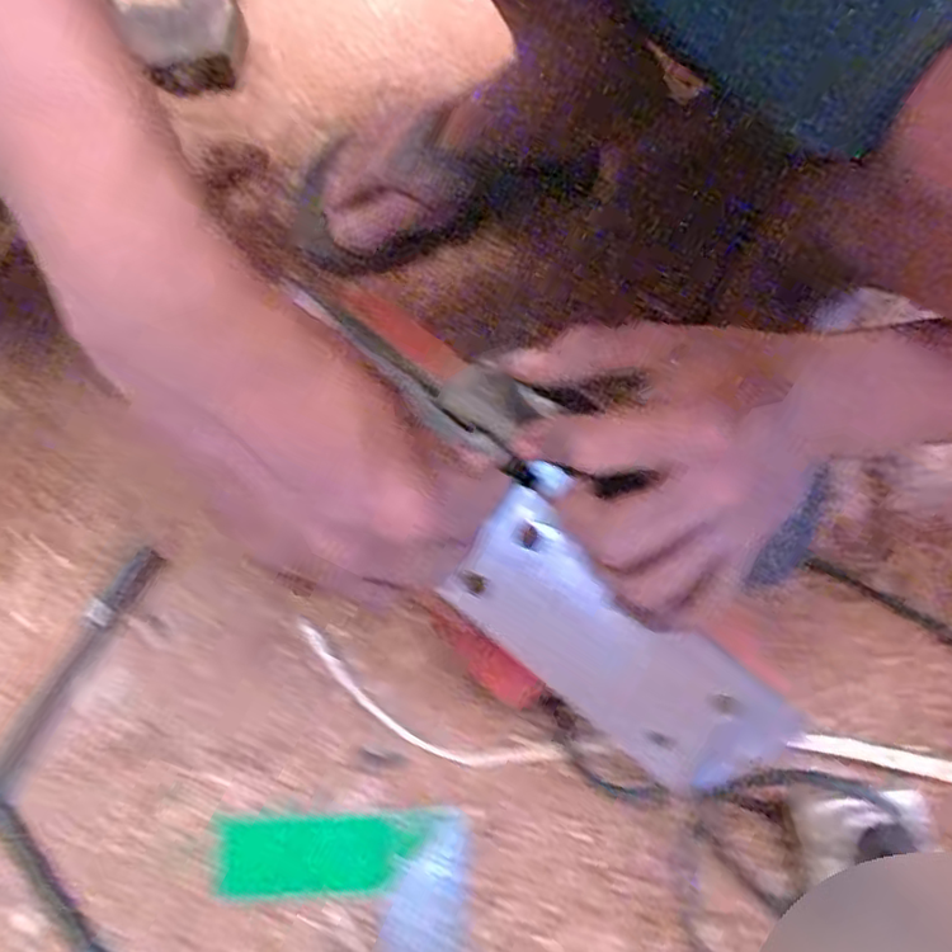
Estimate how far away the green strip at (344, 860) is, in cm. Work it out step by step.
Opposite edges: (212, 822), (448, 816)
Actual size ≈ 12.3 cm
Size in the image = √((448 − 212)² + (822 − 816)²) = 236 px
Focal length ≈ 750 px
Depth = focal length × actual size ÷ size in the image = 750 × 12.3 ÷ 236 = 39.1 cm
